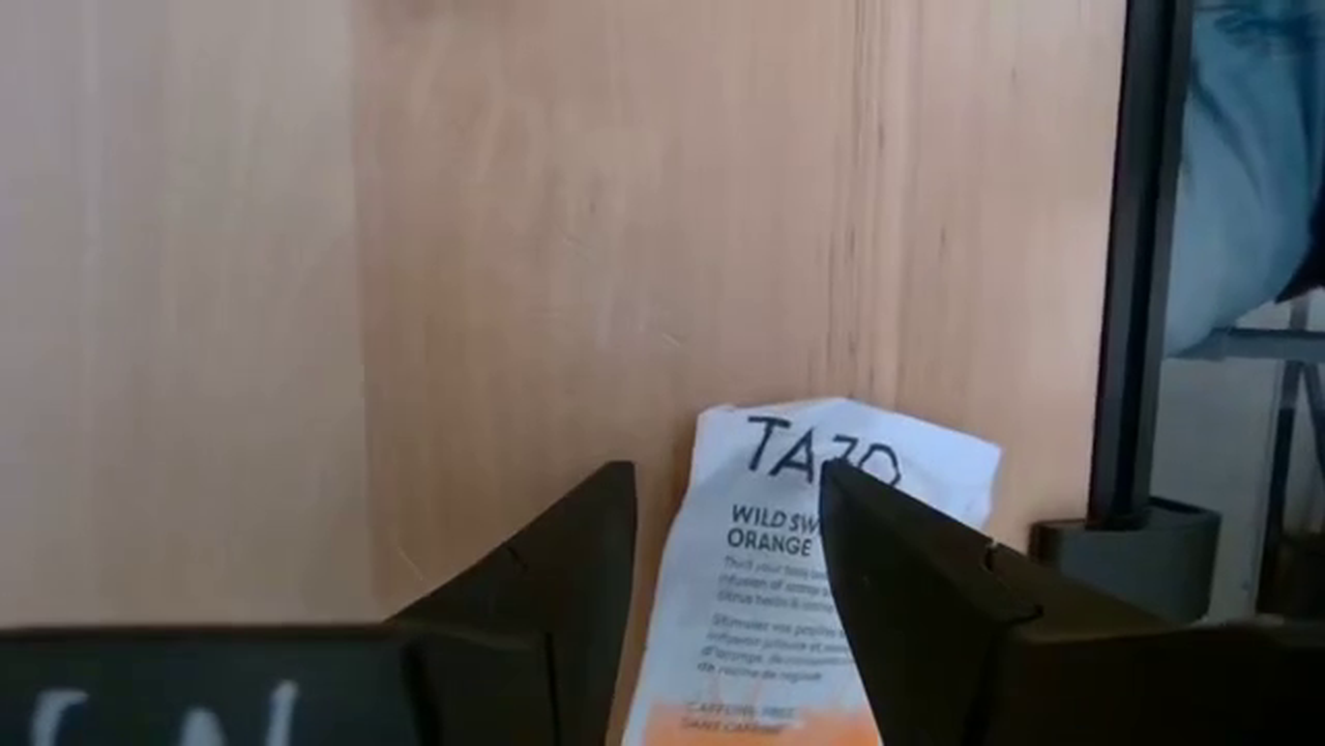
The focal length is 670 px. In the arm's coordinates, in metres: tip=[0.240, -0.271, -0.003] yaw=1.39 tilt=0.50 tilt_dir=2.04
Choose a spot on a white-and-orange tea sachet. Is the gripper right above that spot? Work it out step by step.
White-and-orange tea sachet: pixel (798, 560)
Going straight down, the gripper lands at: (730, 495)
Offset right in the picture ≈ 0.010 m
Offset up in the picture ≈ -0.010 m
Picture right, in the arm's axes = (cos(yaw), sin(yaw)) = (cos(1.39), sin(1.39)) = (0.180, 0.984)
Picture up, in the arm's axes = (-sin(yaw), cos(yaw)) = (-0.984, 0.180)
Move = offset right · picture right + offset up · picture up = 0.010 · (0.180, 0.984) + (-0.010) · (-0.984, 0.180) = (0.012, 0.008) m
Goal = tip + move = (0.240, -0.271) + (0.012, 0.008) = (0.252, -0.263) m
Distance to move = √(0.012² + 0.008²) = 0.014 m
Lined up (within 0.02 m)? 0.014 < 0.02, so yes
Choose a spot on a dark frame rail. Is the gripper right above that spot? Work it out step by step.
Dark frame rail: pixel (1137, 270)
Going straight down, the gripper lands at: (730, 495)
Offset right in the picture ≈ 0.092 m
Offset up in the picture ≈ 0.039 m
Picture right, in the arm's axes = (cos(yaw), sin(yaw)) = (cos(1.39), sin(1.39)) = (0.180, 0.984)
Picture up, in the arm's axes = (-sin(yaw), cos(yaw)) = (-0.984, 0.180)
Move = offset right · picture right + offset up · picture up = 0.092 · (0.180, 0.984) + 0.039 · (-0.984, 0.180) = (-0.022, 0.098) m
Goal = tip + move = (0.240, -0.271) + (-0.022, 0.098) = (0.218, -0.173) m
Distance to move = √((-0.022)² + 0.098²) = 0.100 m
Lined up (within 0.02 m)? 0.100 ≥ 0.02, so no
